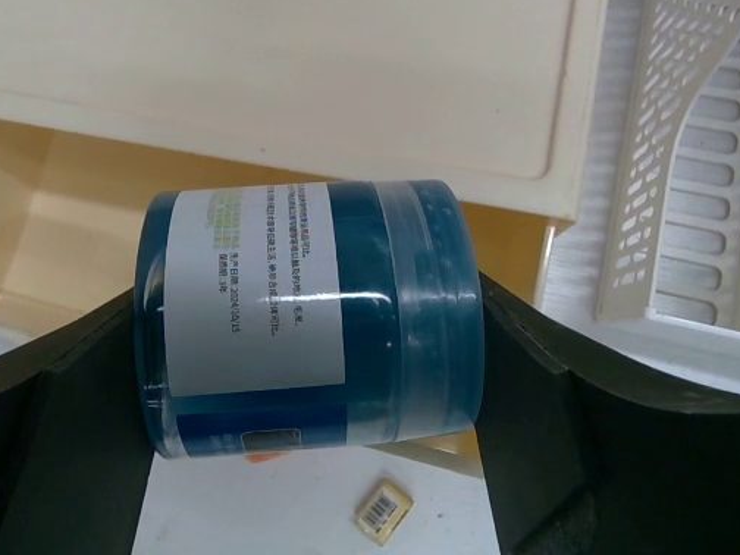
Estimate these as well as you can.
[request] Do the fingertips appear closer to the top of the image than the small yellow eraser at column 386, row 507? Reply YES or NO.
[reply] YES.
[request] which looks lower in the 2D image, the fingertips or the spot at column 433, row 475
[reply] In the 2D image, the spot at column 433, row 475 appears lower than the fingertips.
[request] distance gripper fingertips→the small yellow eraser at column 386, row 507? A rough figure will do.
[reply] It's 11 in.
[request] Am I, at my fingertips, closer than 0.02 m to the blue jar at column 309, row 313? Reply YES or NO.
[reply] NO
